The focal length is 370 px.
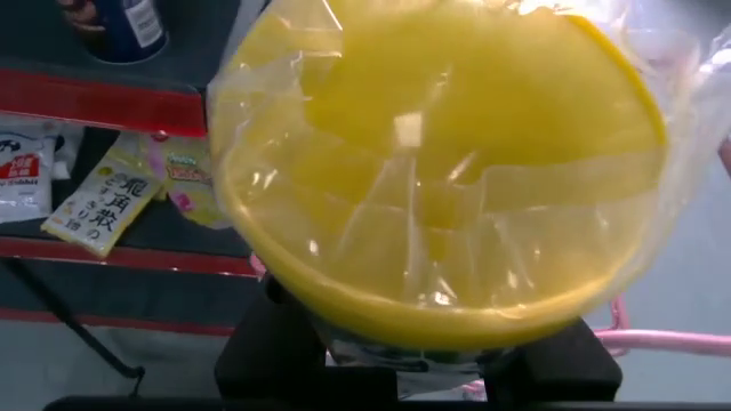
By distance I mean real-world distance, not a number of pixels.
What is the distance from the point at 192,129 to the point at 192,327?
83.6cm

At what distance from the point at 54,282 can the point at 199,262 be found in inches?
24.22

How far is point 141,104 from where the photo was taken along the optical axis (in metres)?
0.324

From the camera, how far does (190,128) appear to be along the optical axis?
1.116ft

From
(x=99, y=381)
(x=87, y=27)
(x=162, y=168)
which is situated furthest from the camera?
(x=99, y=381)

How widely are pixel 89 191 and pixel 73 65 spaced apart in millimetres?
463

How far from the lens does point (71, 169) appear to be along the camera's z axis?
709 millimetres

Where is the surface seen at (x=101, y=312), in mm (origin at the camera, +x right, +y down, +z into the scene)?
(-695, 281, 991)

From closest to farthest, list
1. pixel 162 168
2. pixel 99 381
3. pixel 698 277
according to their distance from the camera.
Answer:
pixel 162 168 → pixel 99 381 → pixel 698 277

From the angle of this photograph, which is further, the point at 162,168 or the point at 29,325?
the point at 29,325

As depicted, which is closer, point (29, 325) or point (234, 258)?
point (234, 258)

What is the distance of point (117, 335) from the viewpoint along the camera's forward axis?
1043 millimetres

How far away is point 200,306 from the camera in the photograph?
1.028m

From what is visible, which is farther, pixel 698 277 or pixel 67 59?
pixel 698 277

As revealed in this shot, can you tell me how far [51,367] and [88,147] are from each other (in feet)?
2.144

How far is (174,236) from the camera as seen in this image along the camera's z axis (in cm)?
69.1

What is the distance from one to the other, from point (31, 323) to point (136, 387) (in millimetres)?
340

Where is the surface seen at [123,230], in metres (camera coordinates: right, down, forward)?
(-0.423, 0.042, 0.661)

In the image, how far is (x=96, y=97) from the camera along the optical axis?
12.60 inches

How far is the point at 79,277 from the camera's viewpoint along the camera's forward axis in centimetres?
101.5

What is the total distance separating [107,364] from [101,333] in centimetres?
9.0

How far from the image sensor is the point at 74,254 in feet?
2.216

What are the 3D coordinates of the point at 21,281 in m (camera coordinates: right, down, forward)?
(-0.905, 0.199, 0.993)
